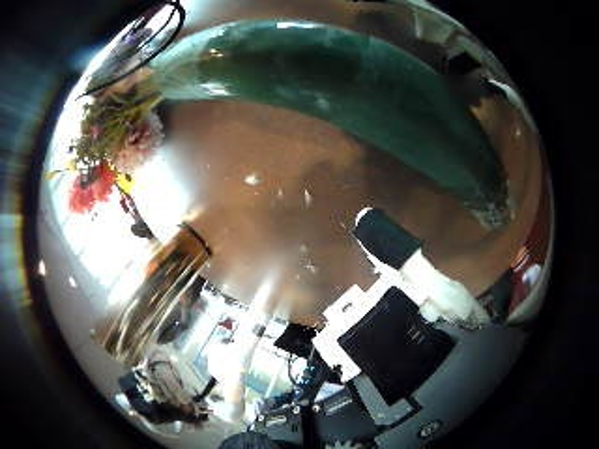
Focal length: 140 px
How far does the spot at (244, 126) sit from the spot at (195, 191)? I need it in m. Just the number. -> 0.109
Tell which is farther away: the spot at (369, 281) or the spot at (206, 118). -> spot at (369, 281)
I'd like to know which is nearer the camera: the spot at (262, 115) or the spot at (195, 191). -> spot at (262, 115)
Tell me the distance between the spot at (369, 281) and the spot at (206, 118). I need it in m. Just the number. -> 0.214
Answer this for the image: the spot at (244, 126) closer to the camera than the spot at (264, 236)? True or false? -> True.
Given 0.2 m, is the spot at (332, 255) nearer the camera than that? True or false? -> True.
